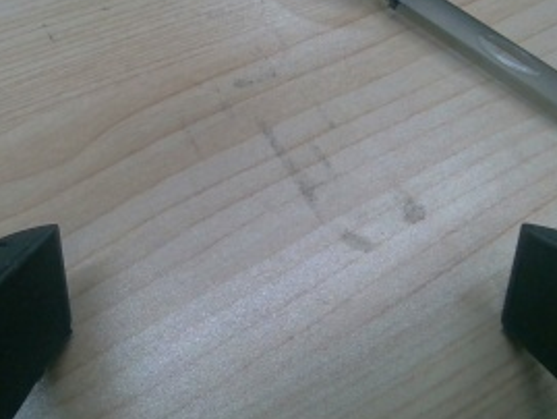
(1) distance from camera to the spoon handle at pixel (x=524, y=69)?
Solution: 0.130 meters.
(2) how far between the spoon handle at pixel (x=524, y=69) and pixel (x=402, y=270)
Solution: Just about 0.070 meters.
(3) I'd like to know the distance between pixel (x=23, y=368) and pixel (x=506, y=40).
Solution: Around 0.144 meters.
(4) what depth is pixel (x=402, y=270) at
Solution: Close to 0.107 meters.
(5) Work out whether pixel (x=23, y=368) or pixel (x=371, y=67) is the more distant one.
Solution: Pixel (x=371, y=67) is deeper.
